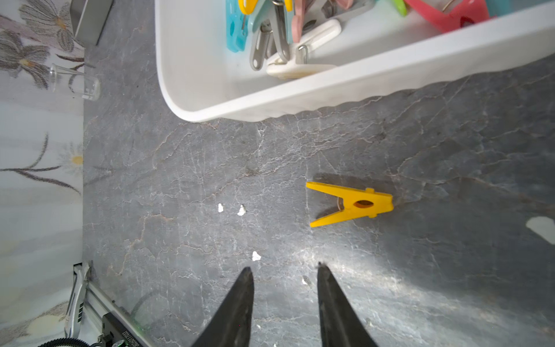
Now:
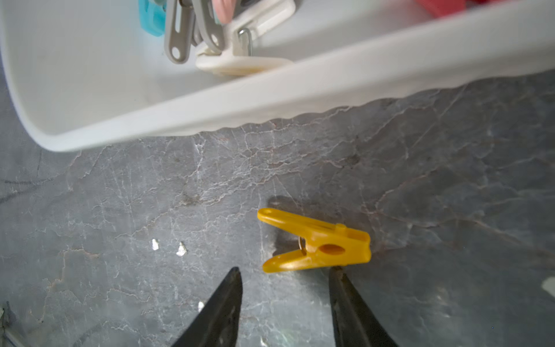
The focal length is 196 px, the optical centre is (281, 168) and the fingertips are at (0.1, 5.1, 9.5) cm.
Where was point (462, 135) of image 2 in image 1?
[464, 115]
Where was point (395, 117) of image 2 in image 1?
[413, 104]
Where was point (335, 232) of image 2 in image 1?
[366, 192]
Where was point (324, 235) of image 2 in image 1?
[357, 194]
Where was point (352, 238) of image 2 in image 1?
[379, 195]
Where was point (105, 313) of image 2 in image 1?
[175, 265]
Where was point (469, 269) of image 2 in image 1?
[469, 214]
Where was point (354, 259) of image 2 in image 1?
[381, 210]
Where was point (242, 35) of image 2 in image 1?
[301, 50]
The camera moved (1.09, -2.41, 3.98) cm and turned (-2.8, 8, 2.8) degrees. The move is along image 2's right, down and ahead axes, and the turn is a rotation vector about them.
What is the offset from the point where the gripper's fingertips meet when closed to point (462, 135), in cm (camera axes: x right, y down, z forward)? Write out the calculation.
Match in image 1: (464, 115)
Lens distortion: small
With the camera's turn undone = (464, 115) rotated by (2.8, -8, -2.8) degrees = (418, 103)
Parallax in x = 418 − 462 = -44 px
Pixels from centre = 418 − 281 = 137 px
Depth = (focal length × move right − pixels from centre × move ahead) ÷ parallax = (196 × 1.09 − 137 × 3.98) ÷ (-44) = (213.64 − 545.26) ÷ (-44) = -331.62 ÷ (-44) = 7.5 cm
Right of the camera = (x − centre x) × depth ÷ focal length = (462 − 281) × 7.5 ÷ 196 = 6.9 cm
Down from the camera = (y − centre y) × depth ÷ focal length = (135 − 168) × 7.5 ÷ 196 = -1.3 cm
Offset = (right, down, depth) − fingertips = (6.9, -1.3, 7.5) − (0.1, 5.1, 9.5) = (6.8, -6.4, -2.0) cm
Between the fingers? no
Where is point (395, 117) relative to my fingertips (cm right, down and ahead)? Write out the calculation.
Match in image 1: (413, 104)
Lens distortion: small, but non-square pixels can throw off triangulation
Estimated depth ≈ 8.4 cm
Right of the camera ≈ 4.9 cm
Down from the camera ≈ -2.0 cm
Offset = (right, down, depth) − fingertips = (4.9, -2.0, 8.4) − (0.1, 5.1, 9.5) = (4.8, -7.1, -1.1) cm
Between the fingers? no
